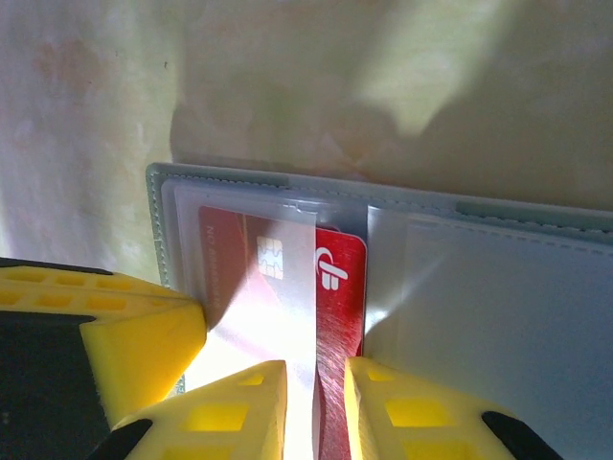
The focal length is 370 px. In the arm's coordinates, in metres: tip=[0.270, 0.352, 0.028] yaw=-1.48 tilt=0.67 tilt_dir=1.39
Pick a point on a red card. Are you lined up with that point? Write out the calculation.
Red card: pixel (340, 273)
Going straight down, the gripper lands at: (336, 358)
Gap right in the image ≈ 0.001 m
Gap up in the image ≈ 0.025 m
Image right, in the arm's axes = (cos(yaw), sin(yaw)) = (cos(-1.48), sin(-1.48)) = (0.091, -0.996)
Image up, in the arm's axes = (-sin(yaw), cos(yaw)) = (0.996, 0.091)
Move = gap right * image right + gap up * image up = 0.001 * (0.091, -0.996) + 0.025 * (0.996, 0.091) = (0.025, 0.001) m
New position = tip + move = (0.270, 0.352) + (0.025, 0.001) = (0.295, 0.353) m
Distance to move = sqrt(0.025^2 + 0.001^2) = 0.025 m
Lined up (within 0.02 m)? 0.025 >= 0.02, so no
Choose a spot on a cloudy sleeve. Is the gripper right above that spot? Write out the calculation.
Cloudy sleeve: pixel (240, 317)
Going straight down, the gripper lands at: (336, 358)
Gap right in the image ≈ -0.036 m
Gap up in the image ≈ 0.002 m
Image right, in the arm's axes = (cos(yaw), sin(yaw)) = (cos(-1.48), sin(-1.48)) = (0.091, -0.996)
Image up, in the arm's axes = (-sin(yaw), cos(yaw)) = (0.996, 0.091)
Move = gap right * image right + gap up * image up = -0.036 * (0.091, -0.996) + 0.002 * (0.996, 0.091) = (-0.001, 0.036) m
New position = tip + move = (0.270, 0.352) + (-0.001, 0.036) = (0.269, 0.388) m
Distance to move = sqrt((-0.001)^2 + 0.036^2) = 0.036 m
Lined up (within 0.02 m)? 0.036 >= 0.02, so no
